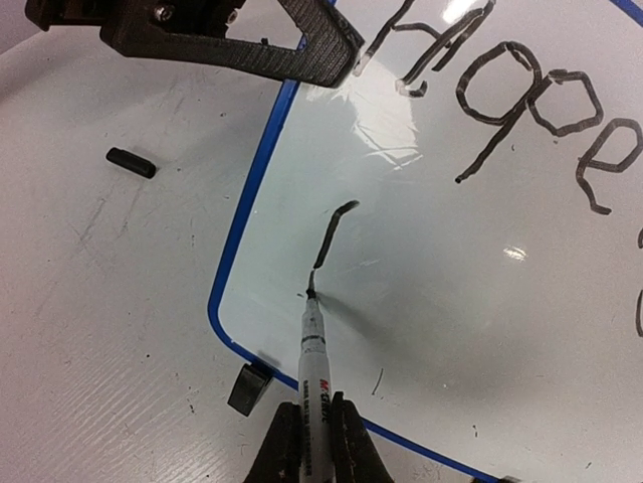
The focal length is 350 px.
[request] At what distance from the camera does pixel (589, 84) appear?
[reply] 80mm
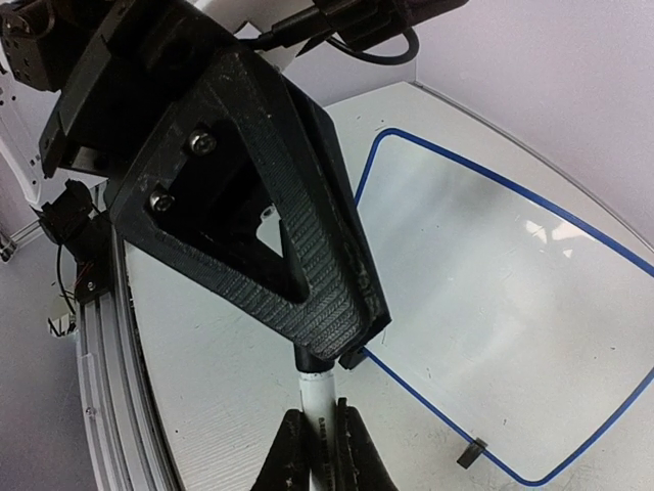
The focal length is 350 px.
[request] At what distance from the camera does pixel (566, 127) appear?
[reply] 491mm
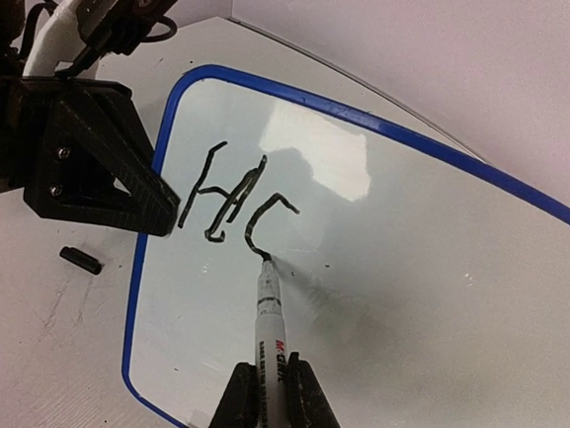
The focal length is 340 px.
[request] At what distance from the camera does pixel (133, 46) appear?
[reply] 150mm
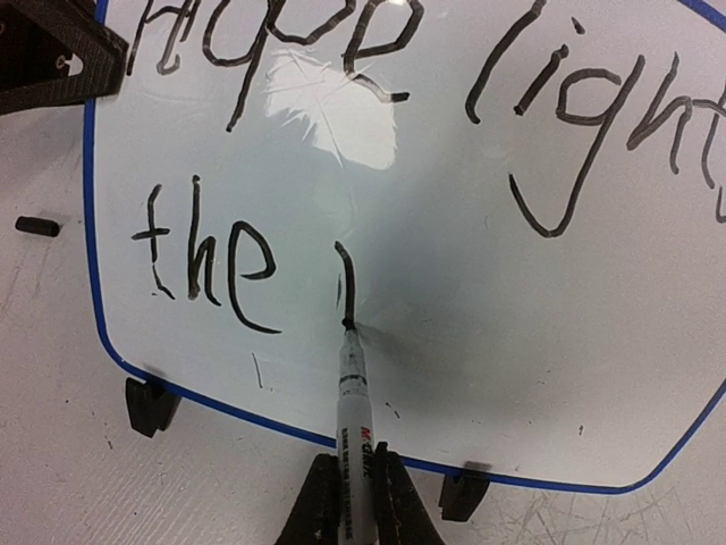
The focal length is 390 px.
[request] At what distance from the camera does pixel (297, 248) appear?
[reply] 128mm
